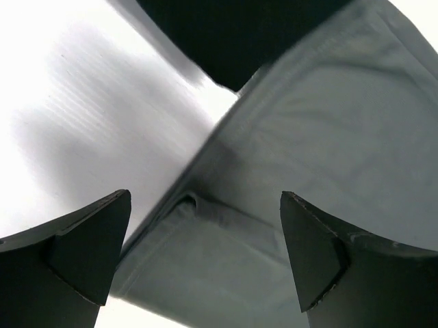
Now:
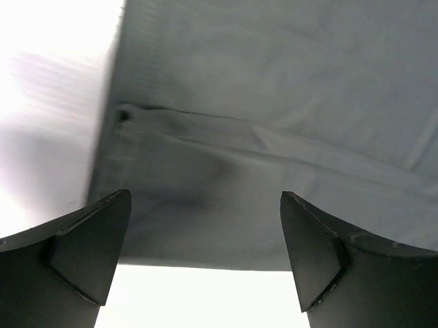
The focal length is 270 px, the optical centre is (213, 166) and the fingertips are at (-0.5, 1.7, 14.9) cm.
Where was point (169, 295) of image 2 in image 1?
out of view
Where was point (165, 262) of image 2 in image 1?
[164, 313]
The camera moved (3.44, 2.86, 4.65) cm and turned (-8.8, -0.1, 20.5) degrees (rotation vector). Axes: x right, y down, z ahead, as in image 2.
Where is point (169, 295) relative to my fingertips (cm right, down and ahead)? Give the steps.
Same point in image 1: out of view, so can't triangulate
Depth by eye ≈ 23.5 cm
Right of the camera ≈ -3.9 cm
Down from the camera ≈ 11.4 cm
Offset = (right, down, depth) - fingertips = (-3.9, 11.4, 23.5) - (-0.5, 1.7, 14.9) = (-3.4, 9.7, 8.6) cm
Would closing now pinch that exact spot? no
